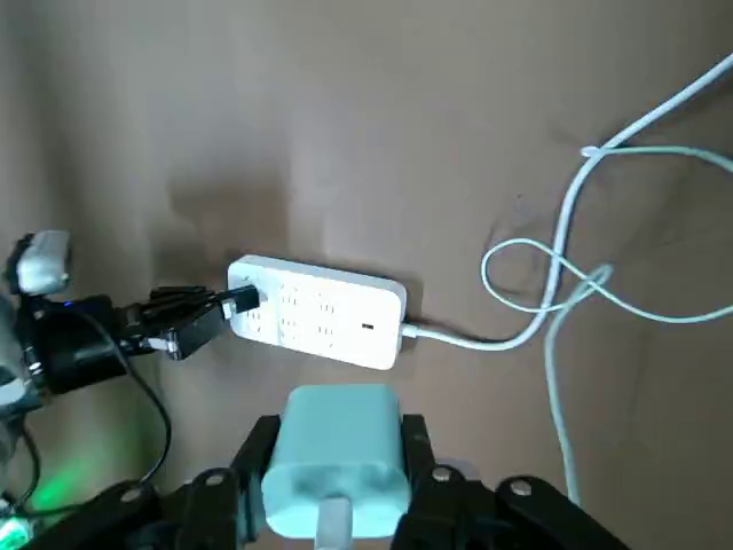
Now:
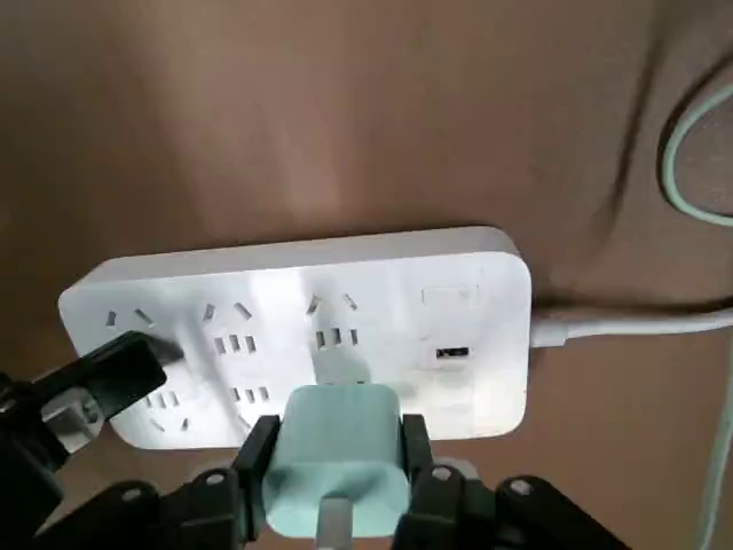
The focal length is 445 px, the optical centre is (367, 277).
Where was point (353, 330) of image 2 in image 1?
[332, 307]
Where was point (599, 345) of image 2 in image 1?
[441, 347]
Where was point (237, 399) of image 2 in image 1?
[282, 323]
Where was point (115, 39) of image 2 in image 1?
[277, 181]
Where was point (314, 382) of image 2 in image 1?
[314, 324]
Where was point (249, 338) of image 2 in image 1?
[294, 299]
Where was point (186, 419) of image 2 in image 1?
[259, 327]
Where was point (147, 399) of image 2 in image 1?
[247, 312]
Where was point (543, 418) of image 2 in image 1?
[414, 376]
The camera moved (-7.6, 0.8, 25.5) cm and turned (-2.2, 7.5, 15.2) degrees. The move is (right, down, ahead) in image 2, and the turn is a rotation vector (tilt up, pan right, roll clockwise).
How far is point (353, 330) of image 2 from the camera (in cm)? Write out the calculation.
Same point in image 1: (332, 307)
Lens distortion: small
Corrected for the turn = (332, 307) rotated by (2.2, -7.5, -15.2) degrees = (280, 306)
Parallax in x = 280 - 353 = -73 px
Pixels from centre = 280 - 367 = -87 px
Depth = (focal length × move right - pixels from centre × move ahead) / parallax = (445 × (-7.6) - (-87) × 25.5) / (-73) = (-3382 - (-2218.5)) / (-73) = -1163.5 / (-73) = 15.9 cm
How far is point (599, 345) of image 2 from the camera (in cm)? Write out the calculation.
Same point in image 1: (441, 347)
Lens distortion: small
Corrected for the turn = (441, 347) rotated by (2.2, -7.5, -15.2) degrees = (396, 315)
Parallax in x = 396 - 599 = -203 px
Pixels from centre = 396 - 367 = 29 px
Depth = (focal length × move right - pixels from centre × move ahead) / parallax = (445 × (-7.6) - 29 × 25.5) / (-203) = (-3382 - 739.5) / (-203) = -4121.5 / (-203) = 20.3 cm
